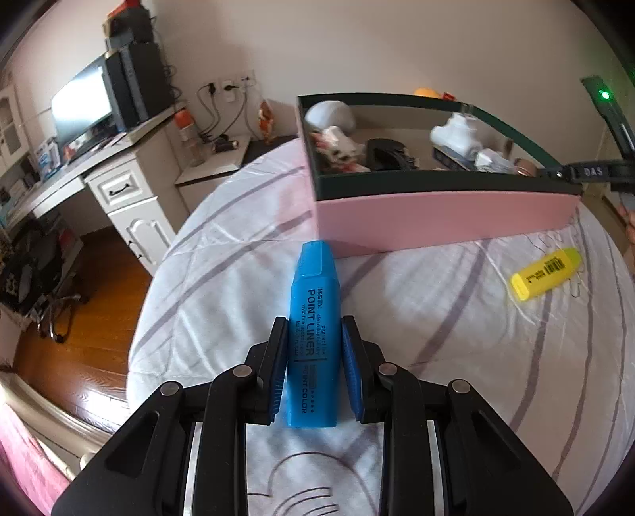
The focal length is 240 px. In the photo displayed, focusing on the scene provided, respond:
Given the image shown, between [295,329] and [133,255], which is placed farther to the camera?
[133,255]

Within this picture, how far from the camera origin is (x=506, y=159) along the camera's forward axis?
0.433 ft

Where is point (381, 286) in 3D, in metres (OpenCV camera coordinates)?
(0.041, 0.015, 0.139)

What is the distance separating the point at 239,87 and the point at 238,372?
1.253 metres

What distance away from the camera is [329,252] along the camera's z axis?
14.0 centimetres

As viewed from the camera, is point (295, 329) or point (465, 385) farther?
point (295, 329)

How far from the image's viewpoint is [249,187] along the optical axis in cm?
22.2

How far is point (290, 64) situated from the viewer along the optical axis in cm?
86.9

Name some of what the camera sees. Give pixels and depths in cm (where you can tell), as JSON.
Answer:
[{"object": "monitor", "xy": [79, 103]}, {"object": "yellow highlighter", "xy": [546, 278]}, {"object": "blue highlighter", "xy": [316, 286], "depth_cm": 11.5}, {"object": "pink box", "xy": [437, 216], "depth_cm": 13.9}]

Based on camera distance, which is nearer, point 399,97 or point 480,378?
point 480,378

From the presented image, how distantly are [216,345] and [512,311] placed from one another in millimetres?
180

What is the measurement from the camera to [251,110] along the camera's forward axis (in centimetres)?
101.8

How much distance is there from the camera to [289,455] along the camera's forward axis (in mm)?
81

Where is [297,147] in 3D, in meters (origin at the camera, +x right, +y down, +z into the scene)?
(-0.016, -0.139, 0.276)

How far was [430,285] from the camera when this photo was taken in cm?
13.6

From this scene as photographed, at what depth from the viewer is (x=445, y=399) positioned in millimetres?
61

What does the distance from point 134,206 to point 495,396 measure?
1.063m

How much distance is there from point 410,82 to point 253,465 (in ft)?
4.728
